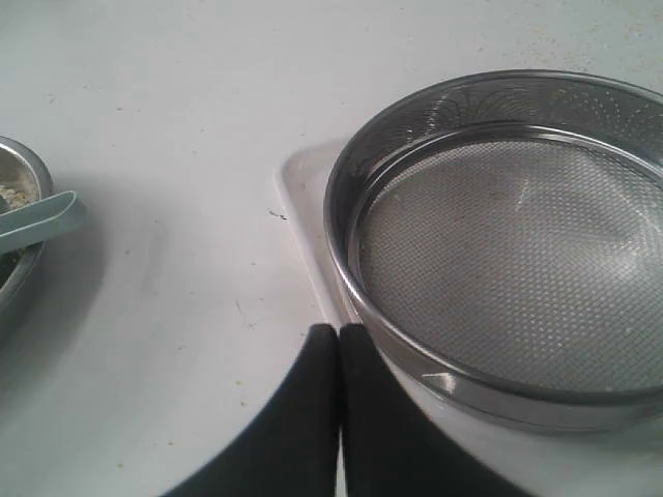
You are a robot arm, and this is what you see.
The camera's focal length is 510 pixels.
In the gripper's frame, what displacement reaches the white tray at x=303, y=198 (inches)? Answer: 0.8 inches left, 1.1 inches down, 8.5 inches forward
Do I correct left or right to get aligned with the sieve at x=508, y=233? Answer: right
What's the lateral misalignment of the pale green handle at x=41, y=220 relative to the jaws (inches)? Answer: 5.7 inches left
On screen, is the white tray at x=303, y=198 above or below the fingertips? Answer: above
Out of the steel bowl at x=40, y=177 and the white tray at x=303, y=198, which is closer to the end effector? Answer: the white tray
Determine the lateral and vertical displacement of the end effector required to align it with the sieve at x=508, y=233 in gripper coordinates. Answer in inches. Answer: 4.0 inches right, 1.4 inches down
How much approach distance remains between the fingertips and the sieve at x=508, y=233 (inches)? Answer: 6.9 inches
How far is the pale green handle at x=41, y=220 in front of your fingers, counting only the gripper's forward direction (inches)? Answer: 5.6 inches
